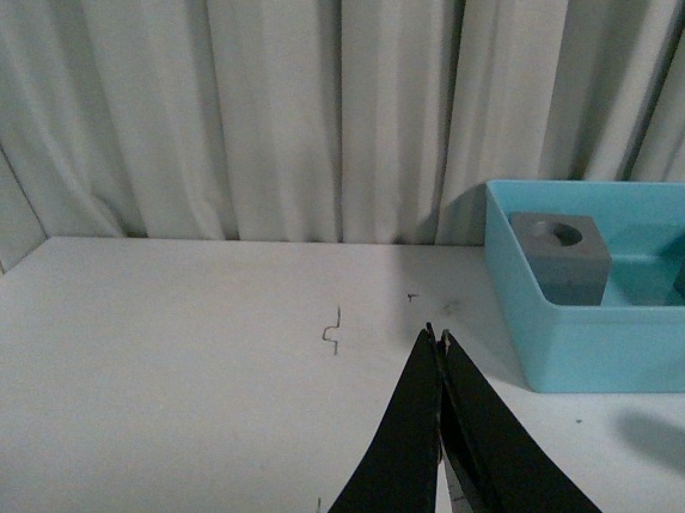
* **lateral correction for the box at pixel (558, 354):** right
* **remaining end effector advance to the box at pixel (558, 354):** 20.8 cm
